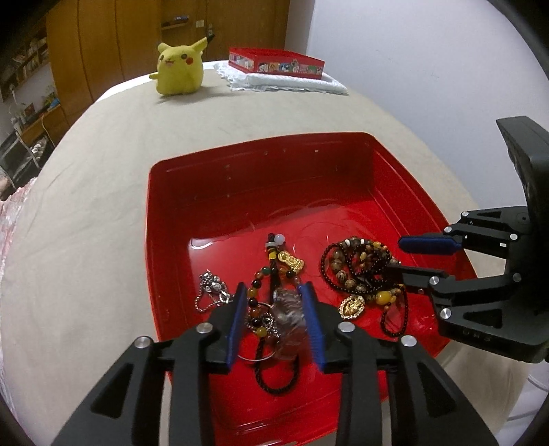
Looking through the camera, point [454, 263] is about 15 centimeters away.
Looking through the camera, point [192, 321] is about 15 centimeters away.
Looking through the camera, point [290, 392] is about 13 centimeters away.
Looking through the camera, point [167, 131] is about 31 centimeters away.
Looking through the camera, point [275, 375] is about 14 centimeters away.
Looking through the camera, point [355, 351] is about 6 centimeters away.
